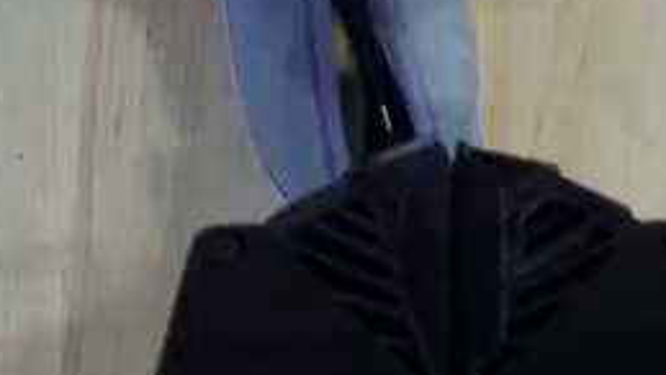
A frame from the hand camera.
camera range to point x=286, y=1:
29.1 centimeters
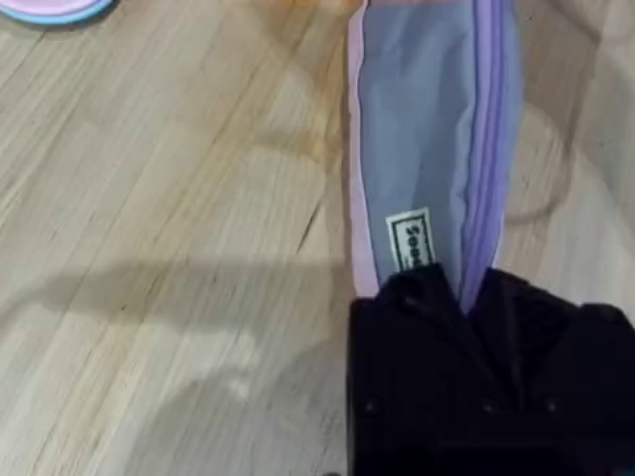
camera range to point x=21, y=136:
25.3 centimeters
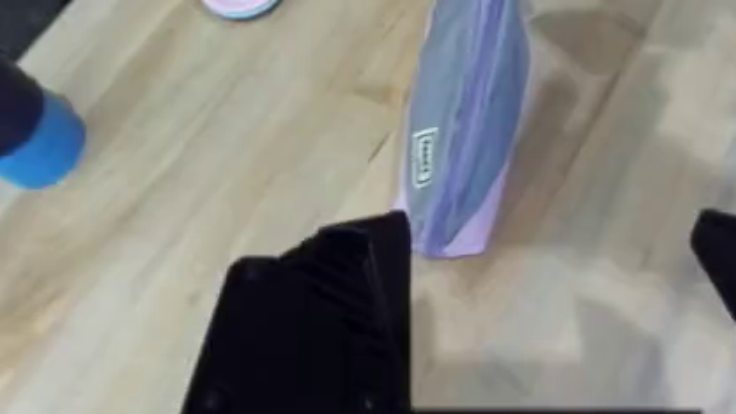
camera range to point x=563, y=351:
43.5 centimeters
